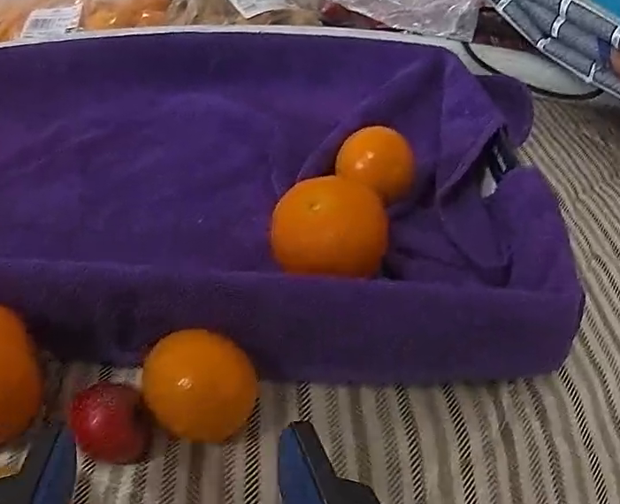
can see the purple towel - YES
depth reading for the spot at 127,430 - 13.4 cm
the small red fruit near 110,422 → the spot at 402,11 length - 30.6 cm
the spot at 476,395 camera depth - 16.8 cm
